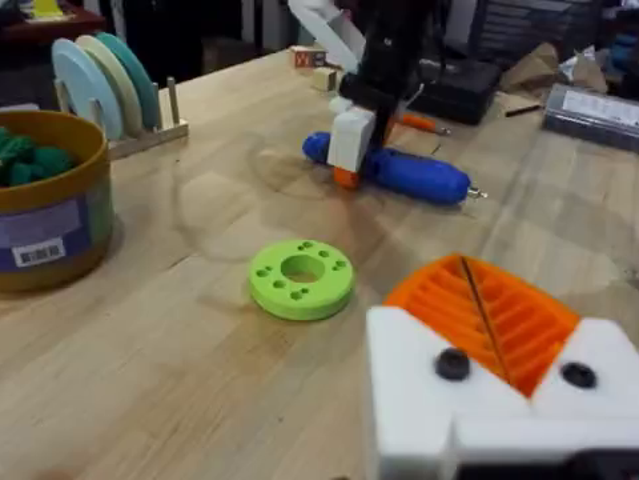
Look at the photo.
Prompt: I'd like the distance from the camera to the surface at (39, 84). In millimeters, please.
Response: 1573 mm.

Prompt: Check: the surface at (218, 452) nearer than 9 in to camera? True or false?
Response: False.

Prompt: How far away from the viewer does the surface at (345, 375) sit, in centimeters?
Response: 34.9 cm.

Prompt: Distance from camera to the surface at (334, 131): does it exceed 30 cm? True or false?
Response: True.

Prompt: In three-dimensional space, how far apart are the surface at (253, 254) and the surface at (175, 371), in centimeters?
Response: 14.3 cm.

